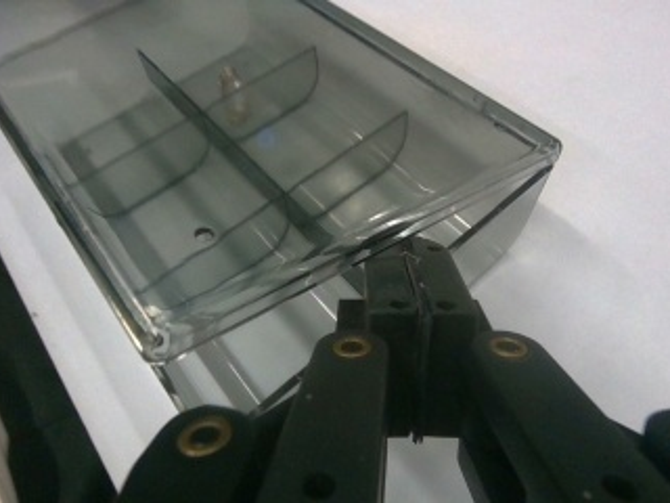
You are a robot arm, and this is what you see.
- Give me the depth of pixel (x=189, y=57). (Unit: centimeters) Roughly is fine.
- 24 centimeters
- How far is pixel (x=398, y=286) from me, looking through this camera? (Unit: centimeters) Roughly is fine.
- 9 centimeters
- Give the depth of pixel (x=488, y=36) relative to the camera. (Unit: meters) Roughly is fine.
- 0.24 meters
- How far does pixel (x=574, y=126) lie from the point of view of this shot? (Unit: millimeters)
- 199 millimeters
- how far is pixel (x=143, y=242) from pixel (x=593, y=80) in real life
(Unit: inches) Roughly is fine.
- 9 inches
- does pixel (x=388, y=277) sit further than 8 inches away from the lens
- no
